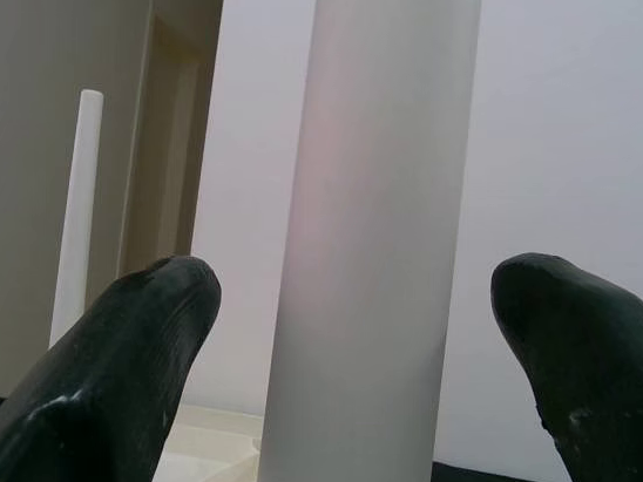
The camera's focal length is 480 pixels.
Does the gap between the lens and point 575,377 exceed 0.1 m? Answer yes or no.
No.
